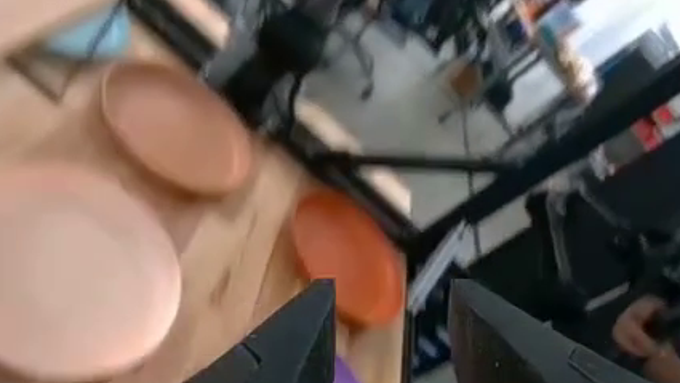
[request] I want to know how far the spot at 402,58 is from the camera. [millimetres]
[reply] 4319 millimetres
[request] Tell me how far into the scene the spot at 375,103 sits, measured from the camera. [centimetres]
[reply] 341.3 centimetres
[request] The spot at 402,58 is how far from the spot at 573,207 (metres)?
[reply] 3.439 metres
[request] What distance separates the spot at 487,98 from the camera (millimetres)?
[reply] 4281 millimetres
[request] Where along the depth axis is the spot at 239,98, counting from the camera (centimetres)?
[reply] 71.2 centimetres
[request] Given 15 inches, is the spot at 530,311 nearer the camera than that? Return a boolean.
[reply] false
